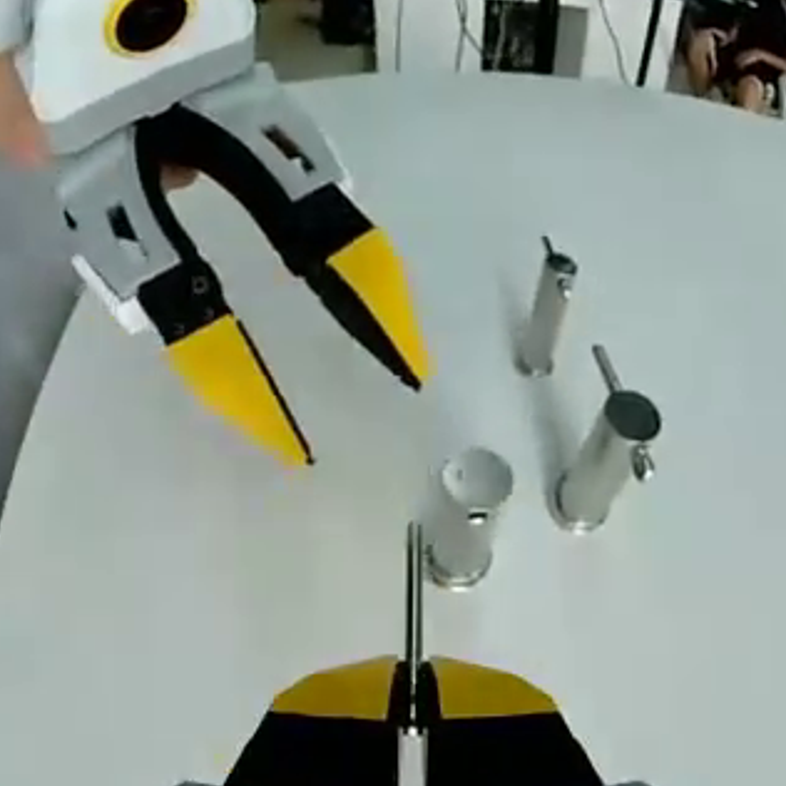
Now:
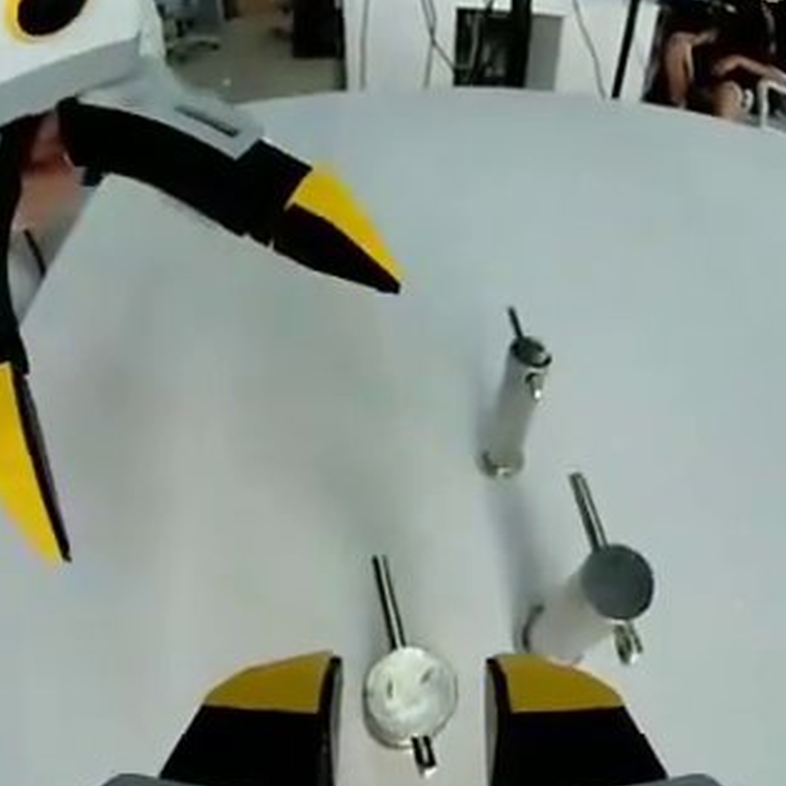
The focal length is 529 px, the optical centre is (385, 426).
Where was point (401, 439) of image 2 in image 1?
[450, 347]
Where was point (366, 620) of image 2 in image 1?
[423, 485]
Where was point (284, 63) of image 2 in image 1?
[313, 47]
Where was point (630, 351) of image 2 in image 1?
[642, 291]
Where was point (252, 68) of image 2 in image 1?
[281, 50]
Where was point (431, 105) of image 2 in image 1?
[464, 89]
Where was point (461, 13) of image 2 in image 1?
[488, 2]
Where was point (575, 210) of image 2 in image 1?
[596, 178]
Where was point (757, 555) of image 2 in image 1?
[754, 458]
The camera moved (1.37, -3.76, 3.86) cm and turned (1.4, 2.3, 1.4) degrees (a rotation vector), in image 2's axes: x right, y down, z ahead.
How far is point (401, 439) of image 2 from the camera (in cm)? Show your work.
In image 1: (450, 347)
Lens distortion: small
With the camera's turn undone = (450, 347) rotated by (-1.4, -2.3, -1.4) degrees = (427, 359)
Shift in y = 359 - 439 = -80 px
Pixels from centre = 359 - 426 = -67 px
Depth = (focal length × move down - pixels from centre × move ahead) / shift = (529 × (-3.76) - (-67) × 3.86) / (-80) = (-1989.04 - (-258.62)) / (-80) = -1730.42 / (-80) = 21.6 cm
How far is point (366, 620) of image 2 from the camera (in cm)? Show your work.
In image 1: (423, 485)
Lens distortion: too large to triangulate
Depth by eye ≈ 17.1 cm
